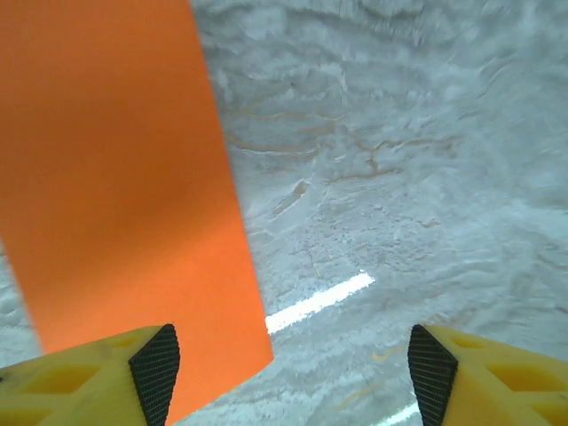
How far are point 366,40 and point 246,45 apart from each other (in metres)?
0.069

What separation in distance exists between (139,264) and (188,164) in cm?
5.6

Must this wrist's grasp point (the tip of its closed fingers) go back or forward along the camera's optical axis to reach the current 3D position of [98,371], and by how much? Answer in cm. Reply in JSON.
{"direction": "back", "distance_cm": 2.6}

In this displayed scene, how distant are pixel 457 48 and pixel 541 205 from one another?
12.2 centimetres

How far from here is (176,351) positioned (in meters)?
0.093

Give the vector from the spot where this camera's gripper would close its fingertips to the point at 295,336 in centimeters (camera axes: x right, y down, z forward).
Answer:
(0.3, 3.7, 11.0)

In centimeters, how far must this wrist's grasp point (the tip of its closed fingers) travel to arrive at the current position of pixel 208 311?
10.5

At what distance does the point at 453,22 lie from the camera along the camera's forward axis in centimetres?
20.6

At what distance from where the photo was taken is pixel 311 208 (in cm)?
19.7

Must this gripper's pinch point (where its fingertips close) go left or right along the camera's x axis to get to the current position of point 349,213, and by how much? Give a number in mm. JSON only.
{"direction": "right", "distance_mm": 34}

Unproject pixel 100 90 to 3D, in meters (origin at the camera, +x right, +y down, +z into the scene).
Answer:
(-0.087, -0.057, 0.161)

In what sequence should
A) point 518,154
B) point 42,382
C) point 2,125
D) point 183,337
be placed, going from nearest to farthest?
1. point 42,382
2. point 2,125
3. point 183,337
4. point 518,154

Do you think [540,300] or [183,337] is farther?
[540,300]

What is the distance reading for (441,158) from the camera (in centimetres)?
21.4

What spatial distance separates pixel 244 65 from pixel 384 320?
17.0 cm

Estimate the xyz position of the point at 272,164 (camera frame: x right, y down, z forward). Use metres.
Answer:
(-0.008, -0.027, 0.189)

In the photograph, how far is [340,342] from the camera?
0.211 m

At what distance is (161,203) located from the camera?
17.5cm

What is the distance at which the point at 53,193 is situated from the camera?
0.160 m

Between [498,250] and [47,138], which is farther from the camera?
[498,250]

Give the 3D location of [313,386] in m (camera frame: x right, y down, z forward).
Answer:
(0.015, 0.105, 0.209)

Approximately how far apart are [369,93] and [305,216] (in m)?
0.079

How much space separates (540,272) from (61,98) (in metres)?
0.308

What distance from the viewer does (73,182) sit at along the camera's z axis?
162 mm

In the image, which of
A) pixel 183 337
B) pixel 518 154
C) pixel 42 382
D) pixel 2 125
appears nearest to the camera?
pixel 42 382

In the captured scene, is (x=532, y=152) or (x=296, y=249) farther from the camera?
(x=532, y=152)

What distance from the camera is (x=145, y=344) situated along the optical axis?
76 millimetres
